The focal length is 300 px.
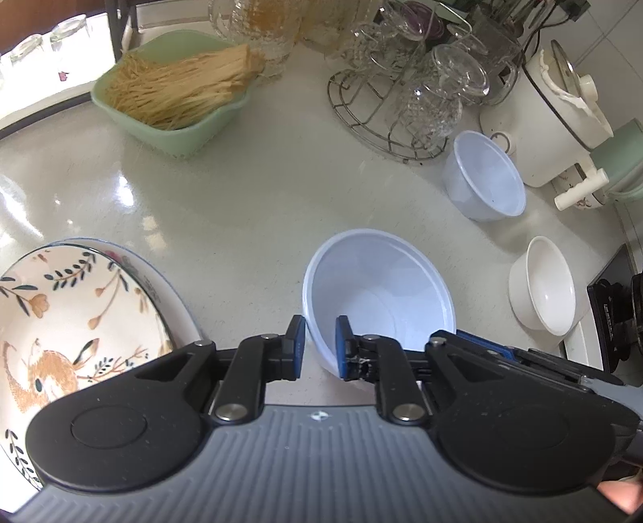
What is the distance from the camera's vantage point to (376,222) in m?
0.283

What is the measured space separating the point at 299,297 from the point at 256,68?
190 millimetres

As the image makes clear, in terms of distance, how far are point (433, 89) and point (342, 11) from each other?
0.181 meters

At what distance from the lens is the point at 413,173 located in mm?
323

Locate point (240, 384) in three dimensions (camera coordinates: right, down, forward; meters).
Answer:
(-0.021, 0.034, 0.072)

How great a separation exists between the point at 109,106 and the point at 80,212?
96mm

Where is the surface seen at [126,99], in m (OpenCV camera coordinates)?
(-0.172, -0.136, 0.201)

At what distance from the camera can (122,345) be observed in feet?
0.519

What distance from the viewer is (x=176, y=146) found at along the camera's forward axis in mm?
212

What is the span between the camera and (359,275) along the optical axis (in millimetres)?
215

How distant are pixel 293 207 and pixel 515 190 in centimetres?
27.9

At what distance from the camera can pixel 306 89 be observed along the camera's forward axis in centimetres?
32.5

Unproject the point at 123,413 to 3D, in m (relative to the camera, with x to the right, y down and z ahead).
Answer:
(-0.045, 0.036, 0.051)

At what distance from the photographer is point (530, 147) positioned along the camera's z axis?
13.28 inches

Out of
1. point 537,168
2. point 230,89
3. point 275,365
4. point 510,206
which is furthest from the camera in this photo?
point 537,168

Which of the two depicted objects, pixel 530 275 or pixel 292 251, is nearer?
pixel 292 251

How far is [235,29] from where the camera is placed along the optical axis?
0.247 metres

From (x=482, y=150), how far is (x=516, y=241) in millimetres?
128

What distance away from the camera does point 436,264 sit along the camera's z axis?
28.6 cm

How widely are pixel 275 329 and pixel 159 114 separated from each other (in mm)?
199

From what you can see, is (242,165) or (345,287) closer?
(345,287)

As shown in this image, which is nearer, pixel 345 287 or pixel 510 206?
pixel 345 287

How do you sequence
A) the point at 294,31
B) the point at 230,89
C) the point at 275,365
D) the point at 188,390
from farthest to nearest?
the point at 294,31 > the point at 230,89 > the point at 275,365 > the point at 188,390
